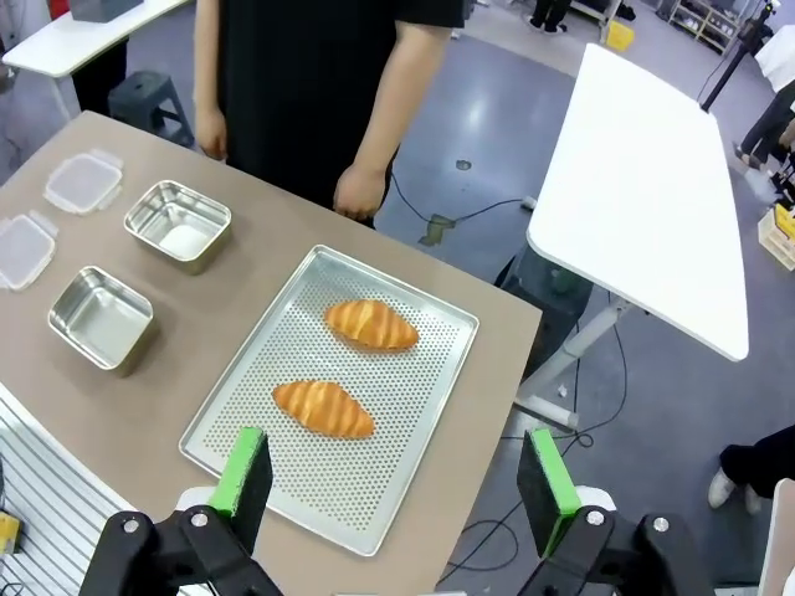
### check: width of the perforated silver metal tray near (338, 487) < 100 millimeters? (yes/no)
no

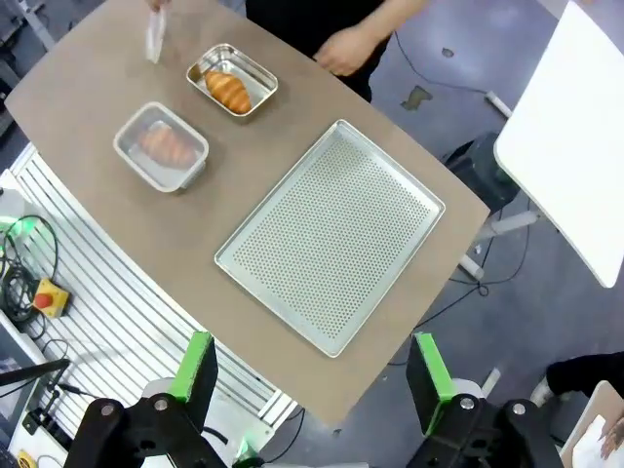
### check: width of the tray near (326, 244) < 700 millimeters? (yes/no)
yes

